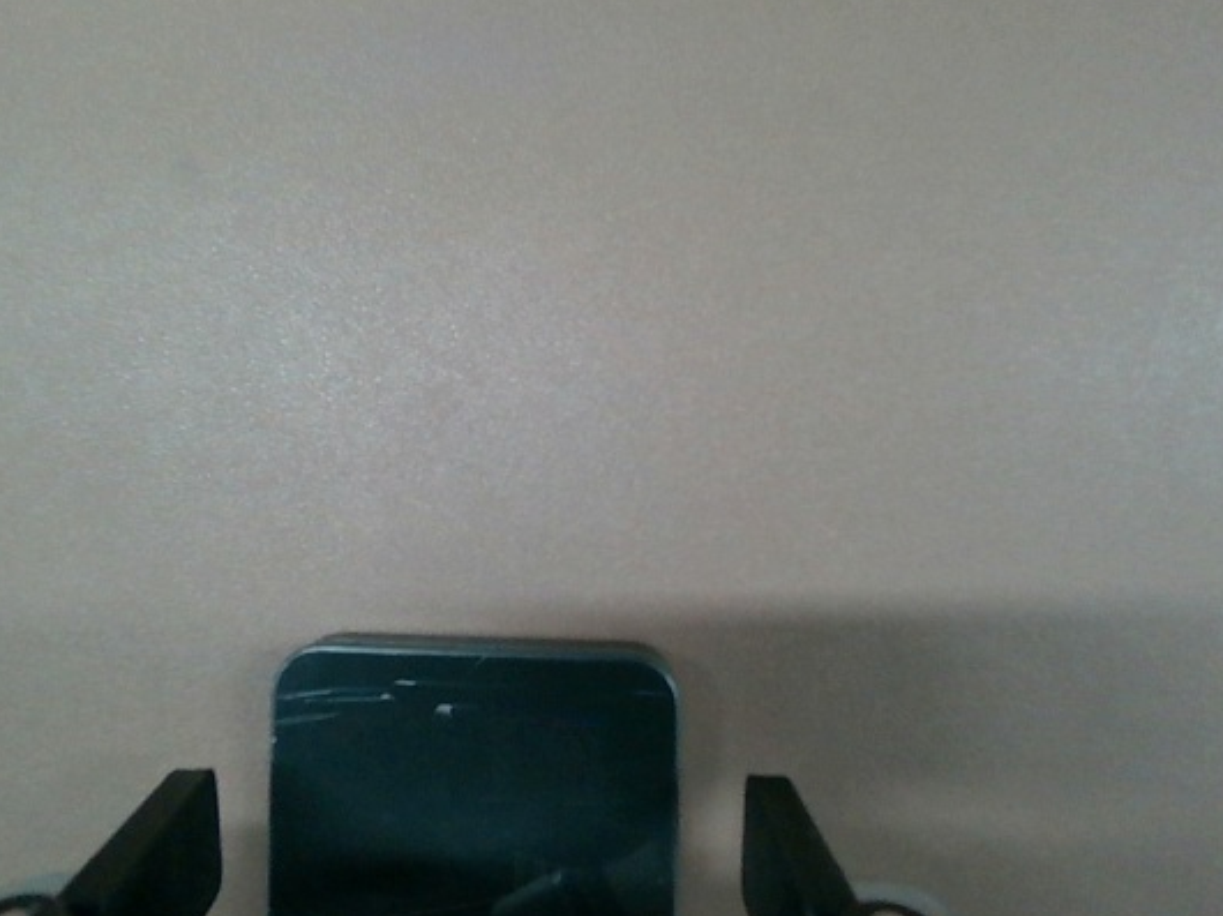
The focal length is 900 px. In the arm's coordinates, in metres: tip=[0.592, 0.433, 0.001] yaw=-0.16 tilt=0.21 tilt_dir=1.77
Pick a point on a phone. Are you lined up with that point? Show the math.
Phone: pixel (474, 790)
Spot straight below the gripper: (489, 796)
Error right in the image ≈ -0.001 m
Error up in the image ≈ 0.003 m
Image right, in the arm's axes = (cos(yaw), sin(yaw)) = (cos(-0.16), sin(-0.16)) = (0.987, -0.159)
Image up, in the arm's axes = (-sin(yaw), cos(yaw)) = (0.159, 0.987)
Move = error right × image right + error up × image up = -0.001 × (0.987, -0.159) + 0.003 × (0.159, 0.987) = (-0.001, 0.003) m
Goal = tip + move = (0.592, 0.433) + (-0.001, 0.003) = (0.591, 0.436) m
Distance to move = √((-0.001)² + 0.003²) = 0.003 m
Lined up (within 0.02 m)? 0.003 < 0.02, so yes
